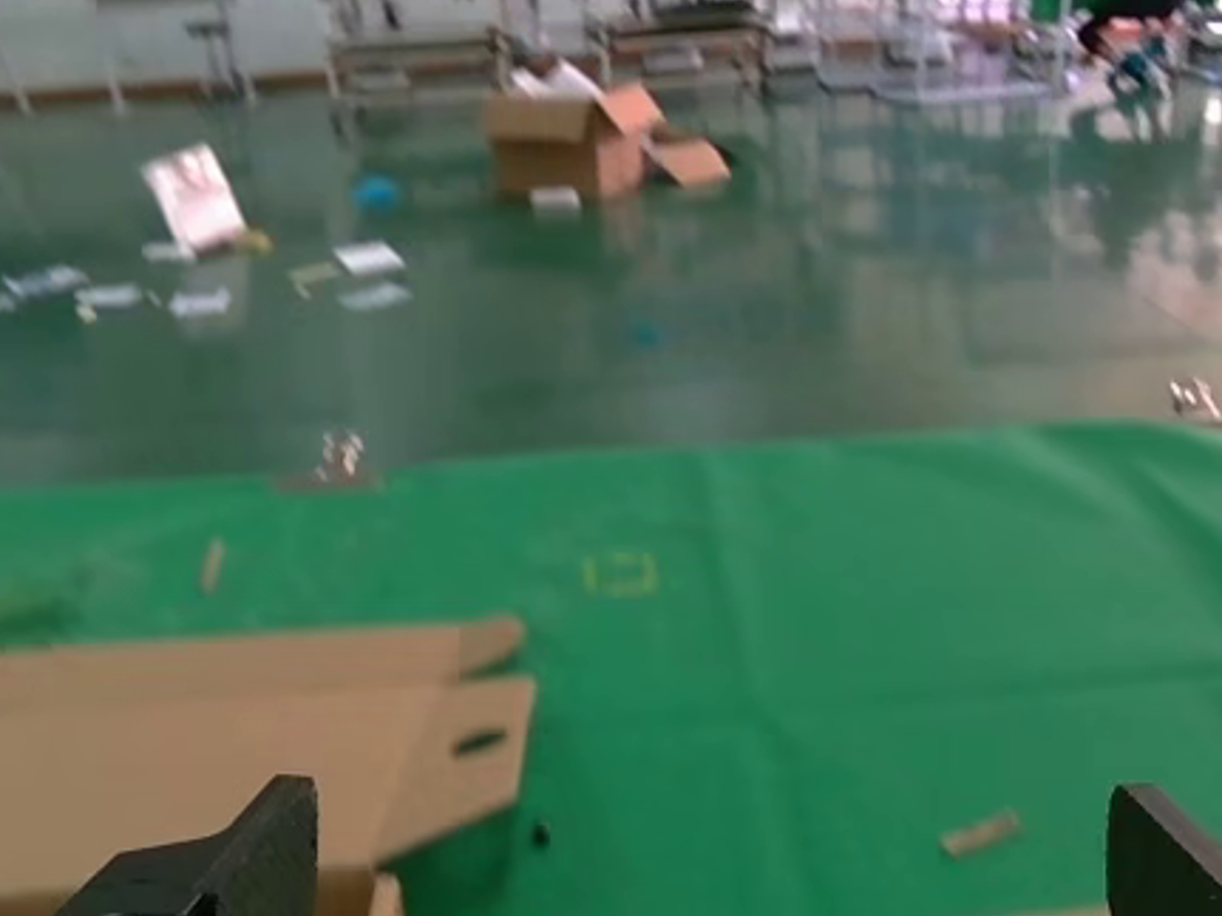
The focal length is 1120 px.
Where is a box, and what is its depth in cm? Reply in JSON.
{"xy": [548, 143], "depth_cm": 425.8}
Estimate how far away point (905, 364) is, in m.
3.04
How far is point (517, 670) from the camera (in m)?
0.54
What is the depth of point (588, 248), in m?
4.06
